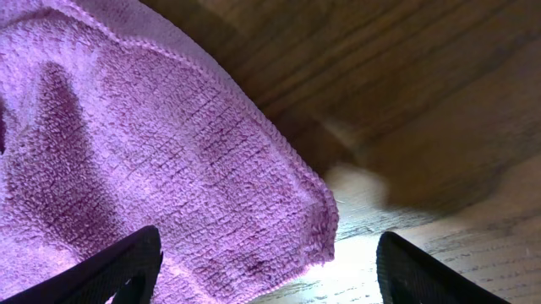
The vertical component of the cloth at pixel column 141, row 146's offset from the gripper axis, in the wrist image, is 1.8 cm up.
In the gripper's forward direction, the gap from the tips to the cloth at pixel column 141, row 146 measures 4.8 cm.
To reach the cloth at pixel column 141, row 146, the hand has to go left.
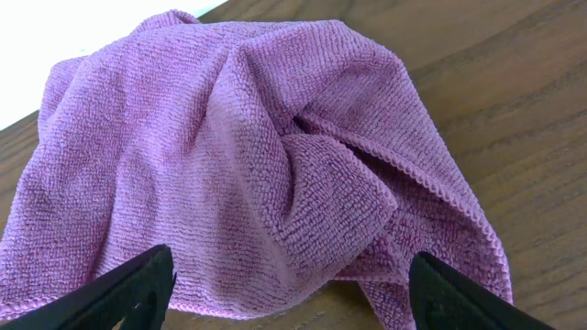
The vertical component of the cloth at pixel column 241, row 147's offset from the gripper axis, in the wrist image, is 3.0 cm up.
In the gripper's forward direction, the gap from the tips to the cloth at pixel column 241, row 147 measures 3.2 cm.
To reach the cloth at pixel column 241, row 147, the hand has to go left.
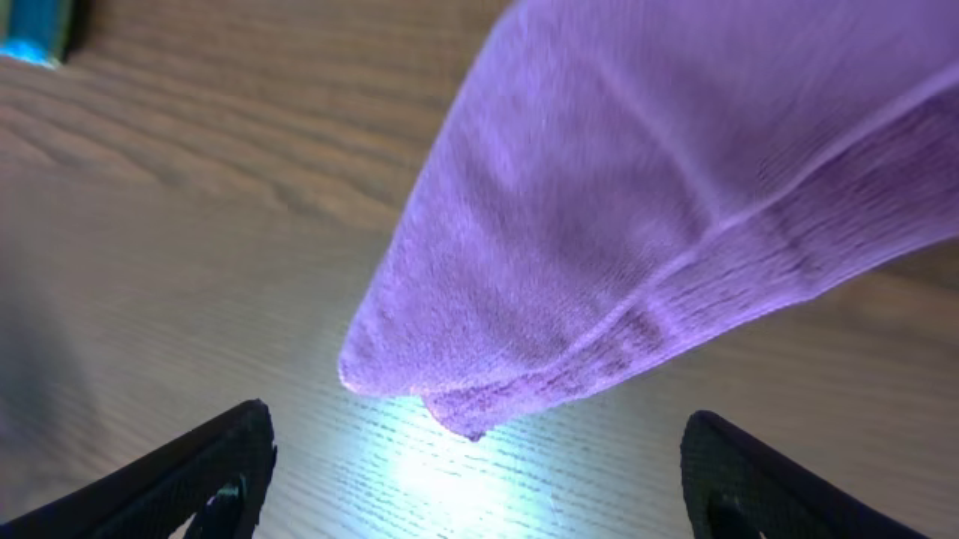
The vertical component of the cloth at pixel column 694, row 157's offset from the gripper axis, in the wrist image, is 3.7 cm up.
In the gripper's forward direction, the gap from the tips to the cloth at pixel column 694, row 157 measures 9.3 cm.
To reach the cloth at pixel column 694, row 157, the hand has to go right.
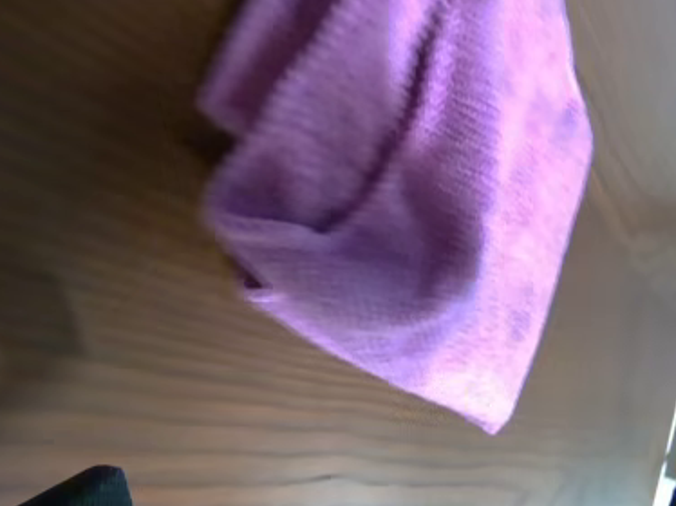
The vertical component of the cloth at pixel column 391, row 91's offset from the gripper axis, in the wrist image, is 5.6 cm up.
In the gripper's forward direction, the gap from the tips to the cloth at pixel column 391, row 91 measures 5.8 cm.
